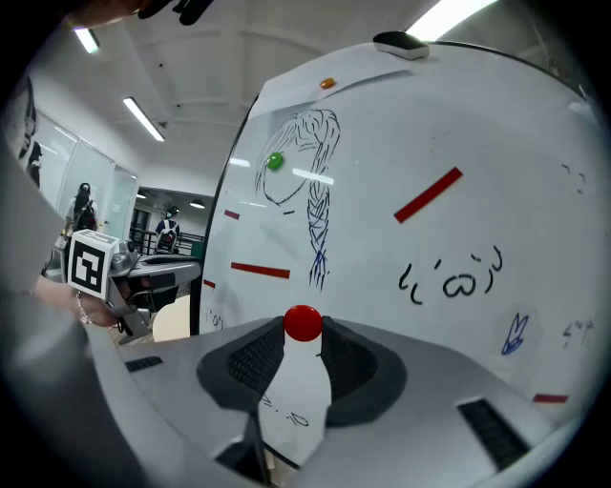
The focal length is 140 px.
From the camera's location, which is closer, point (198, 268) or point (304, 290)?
point (304, 290)

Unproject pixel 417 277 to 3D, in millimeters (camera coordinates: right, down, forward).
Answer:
(91, 25, 98)

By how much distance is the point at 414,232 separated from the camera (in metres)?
0.104

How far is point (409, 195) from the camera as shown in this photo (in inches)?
4.28

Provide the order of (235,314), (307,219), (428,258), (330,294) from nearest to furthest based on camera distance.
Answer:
(428,258)
(330,294)
(307,219)
(235,314)

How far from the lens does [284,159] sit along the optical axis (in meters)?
0.201

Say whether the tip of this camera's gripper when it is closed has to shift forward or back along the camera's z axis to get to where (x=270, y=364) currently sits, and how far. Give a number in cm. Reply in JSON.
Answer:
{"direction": "back", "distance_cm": 2.6}

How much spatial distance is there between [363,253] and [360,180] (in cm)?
7.4

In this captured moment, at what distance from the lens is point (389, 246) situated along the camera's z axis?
0.114 meters

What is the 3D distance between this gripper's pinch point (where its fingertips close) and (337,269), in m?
0.058

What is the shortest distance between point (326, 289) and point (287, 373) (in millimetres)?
124

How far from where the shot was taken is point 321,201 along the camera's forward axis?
156 mm

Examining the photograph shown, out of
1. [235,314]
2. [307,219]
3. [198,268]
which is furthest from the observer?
[235,314]

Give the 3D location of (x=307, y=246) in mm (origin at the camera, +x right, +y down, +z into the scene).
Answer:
(3, -1, 158)

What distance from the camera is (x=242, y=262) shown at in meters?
0.216

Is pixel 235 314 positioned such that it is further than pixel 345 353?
Yes

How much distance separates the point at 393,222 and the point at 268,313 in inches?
6.92

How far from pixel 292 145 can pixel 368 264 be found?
203mm

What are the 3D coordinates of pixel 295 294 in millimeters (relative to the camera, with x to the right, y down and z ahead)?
(-11, 54, 158)

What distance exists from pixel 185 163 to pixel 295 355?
4.526 metres

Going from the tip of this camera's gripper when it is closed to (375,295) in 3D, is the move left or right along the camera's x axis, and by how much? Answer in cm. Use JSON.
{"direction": "right", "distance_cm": 6.8}

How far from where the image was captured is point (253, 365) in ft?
0.209

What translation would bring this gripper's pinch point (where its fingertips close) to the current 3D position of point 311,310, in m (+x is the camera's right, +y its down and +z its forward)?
(0.012, -0.001, 0.007)

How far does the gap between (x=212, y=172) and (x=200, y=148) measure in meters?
0.746

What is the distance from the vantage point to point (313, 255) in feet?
0.500

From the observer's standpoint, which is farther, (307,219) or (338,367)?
(307,219)

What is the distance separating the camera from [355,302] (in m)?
0.123
